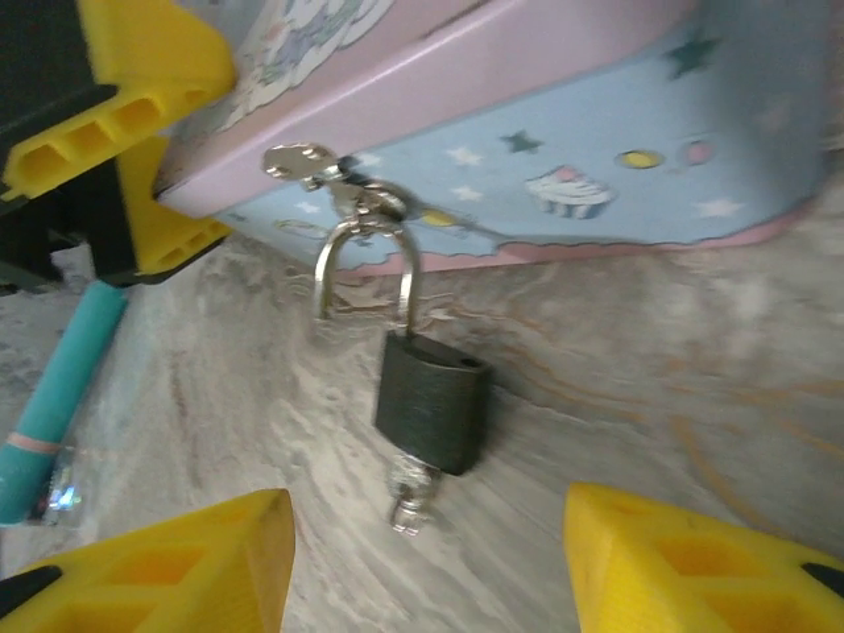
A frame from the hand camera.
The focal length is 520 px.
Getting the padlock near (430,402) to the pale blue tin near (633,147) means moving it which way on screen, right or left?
right
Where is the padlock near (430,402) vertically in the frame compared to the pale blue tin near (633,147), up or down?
down
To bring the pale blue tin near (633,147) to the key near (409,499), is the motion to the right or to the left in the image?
left
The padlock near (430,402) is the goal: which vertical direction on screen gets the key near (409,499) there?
up
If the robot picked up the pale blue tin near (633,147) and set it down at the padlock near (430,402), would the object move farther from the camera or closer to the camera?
farther
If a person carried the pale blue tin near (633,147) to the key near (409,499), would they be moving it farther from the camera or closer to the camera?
farther
